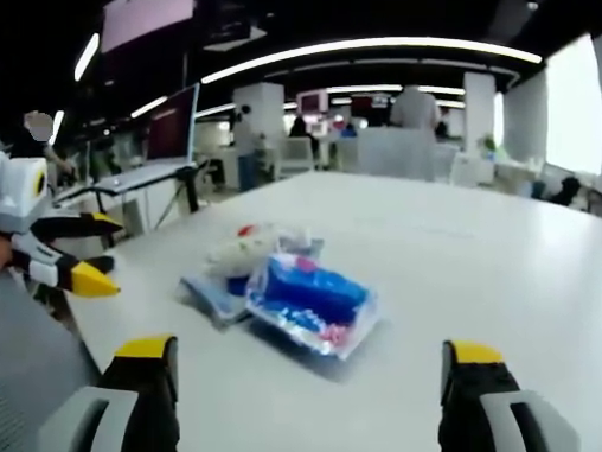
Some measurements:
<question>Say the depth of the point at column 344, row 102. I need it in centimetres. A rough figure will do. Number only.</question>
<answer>537</answer>
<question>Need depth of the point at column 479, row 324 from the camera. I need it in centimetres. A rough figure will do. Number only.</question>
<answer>23</answer>
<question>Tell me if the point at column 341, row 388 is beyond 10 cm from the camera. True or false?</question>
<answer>true</answer>
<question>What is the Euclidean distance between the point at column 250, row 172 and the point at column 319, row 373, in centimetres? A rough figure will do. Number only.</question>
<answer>382</answer>
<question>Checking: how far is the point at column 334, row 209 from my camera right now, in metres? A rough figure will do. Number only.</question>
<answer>0.67</answer>
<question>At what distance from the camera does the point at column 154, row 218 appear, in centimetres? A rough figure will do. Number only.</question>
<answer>186</answer>
